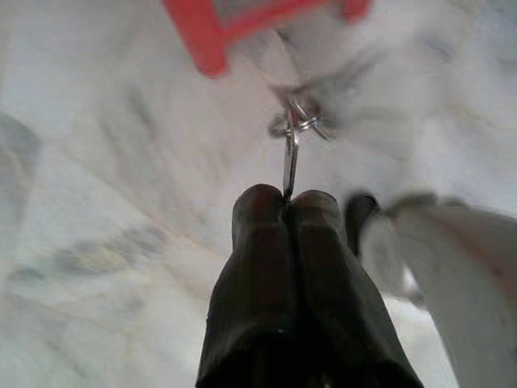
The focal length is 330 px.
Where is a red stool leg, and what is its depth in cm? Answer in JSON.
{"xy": [195, 16], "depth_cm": 40.5}
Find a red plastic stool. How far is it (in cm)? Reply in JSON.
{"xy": [207, 38], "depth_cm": 46.3}
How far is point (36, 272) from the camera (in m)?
0.693
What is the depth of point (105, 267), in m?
0.672
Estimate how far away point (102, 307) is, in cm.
68.5
